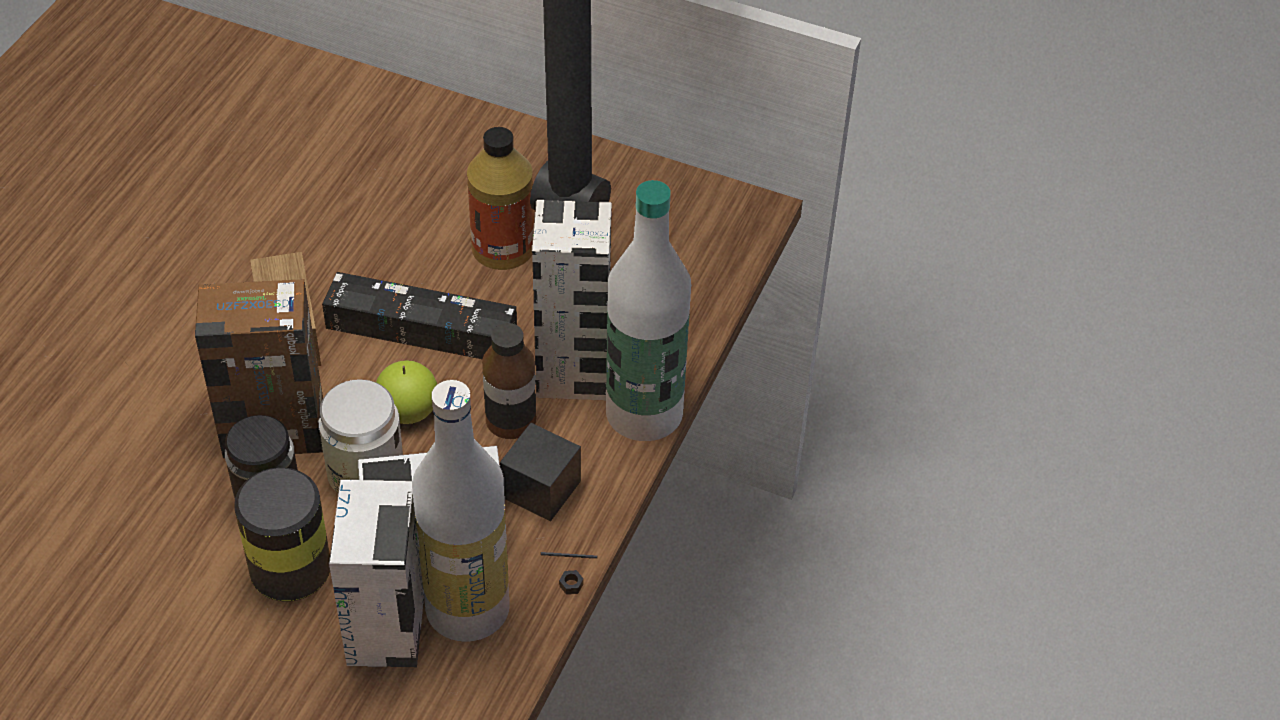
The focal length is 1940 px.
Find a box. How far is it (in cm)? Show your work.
Position in the image: (571, 298)
Edge pixels: (533, 298), (607, 301)
Apparent size = √((607 − 533)² + (301 − 298)²) = 74 px
Physical size ≈ 6.9 cm
Distance = focal length × physical size / apparent size = 1940 × 6.9 / 74 = 180.9 cm
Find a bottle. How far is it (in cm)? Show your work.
Position in the image: (461, 524)
Edge pixels: (415, 513), (504, 508)
Apparent size = √((504 − 415)² + (513 − 508)²) = 89 px
Physical size ≈ 7.4 cm
Distance = focal length × physical size / apparent size = 1940 × 7.4 / 89 = 161.3 cm
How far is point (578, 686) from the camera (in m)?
2.467
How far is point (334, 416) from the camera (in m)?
1.760
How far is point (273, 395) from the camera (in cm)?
178.8
